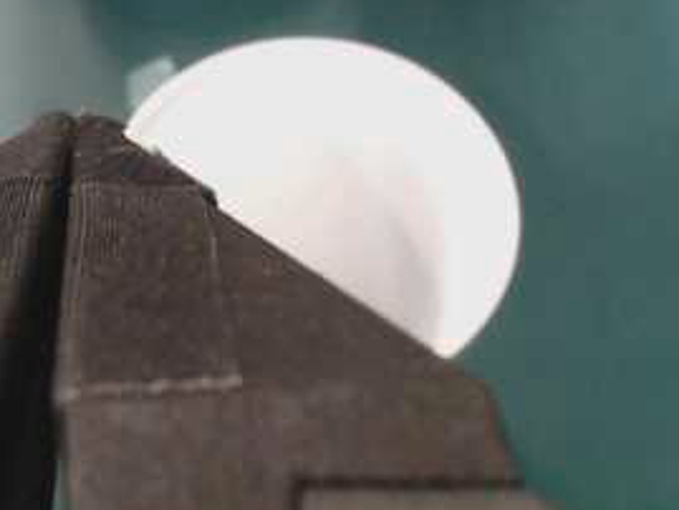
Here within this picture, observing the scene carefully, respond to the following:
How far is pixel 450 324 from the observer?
32.0 centimetres

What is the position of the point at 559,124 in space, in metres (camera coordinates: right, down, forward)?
(0.053, -0.032, 0.408)

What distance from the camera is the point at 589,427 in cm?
37.0

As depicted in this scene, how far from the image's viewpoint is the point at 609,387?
375 mm

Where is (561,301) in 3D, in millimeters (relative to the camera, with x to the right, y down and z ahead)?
(50, 10, 384)

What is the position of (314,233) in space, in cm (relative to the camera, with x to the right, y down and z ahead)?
(-0.6, -0.5, 36.5)

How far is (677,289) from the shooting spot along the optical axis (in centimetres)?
38.8

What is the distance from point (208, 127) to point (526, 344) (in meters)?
0.091

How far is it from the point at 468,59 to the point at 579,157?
0.124 ft

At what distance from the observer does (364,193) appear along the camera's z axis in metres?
0.353

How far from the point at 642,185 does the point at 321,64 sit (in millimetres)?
102

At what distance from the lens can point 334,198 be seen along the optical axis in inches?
14.09

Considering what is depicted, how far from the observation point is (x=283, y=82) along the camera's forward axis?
339 millimetres

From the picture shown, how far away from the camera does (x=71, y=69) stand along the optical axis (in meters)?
0.406

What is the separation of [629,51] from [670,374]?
0.088 meters

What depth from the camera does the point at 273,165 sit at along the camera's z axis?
0.354 m
